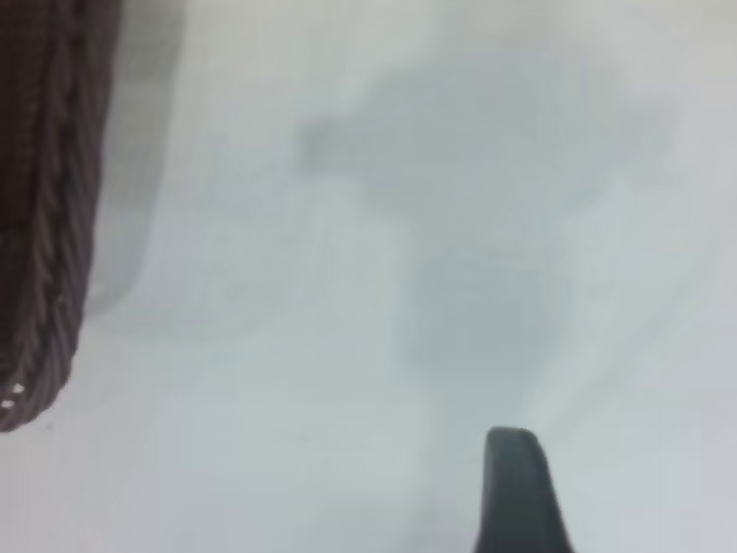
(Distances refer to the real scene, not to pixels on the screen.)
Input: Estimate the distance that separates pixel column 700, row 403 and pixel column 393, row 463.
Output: approximately 15.6 cm
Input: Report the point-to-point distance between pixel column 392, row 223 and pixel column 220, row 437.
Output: approximately 13.5 cm
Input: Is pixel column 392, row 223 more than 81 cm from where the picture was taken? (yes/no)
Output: no
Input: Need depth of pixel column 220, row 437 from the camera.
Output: approximately 37.6 cm
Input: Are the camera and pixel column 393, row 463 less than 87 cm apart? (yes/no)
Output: yes
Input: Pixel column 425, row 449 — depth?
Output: approximately 38.7 cm
